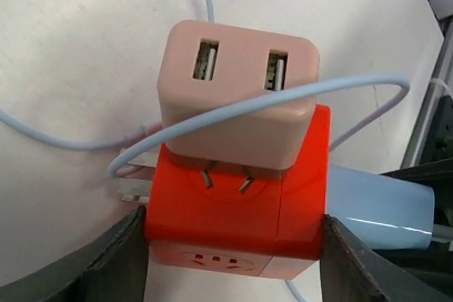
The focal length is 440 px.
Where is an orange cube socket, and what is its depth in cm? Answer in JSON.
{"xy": [214, 220], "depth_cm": 14.1}
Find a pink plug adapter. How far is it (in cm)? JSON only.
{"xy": [217, 64], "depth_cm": 10.8}
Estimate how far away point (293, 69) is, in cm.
11.0
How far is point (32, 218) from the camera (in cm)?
15.6
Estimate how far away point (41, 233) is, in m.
0.157
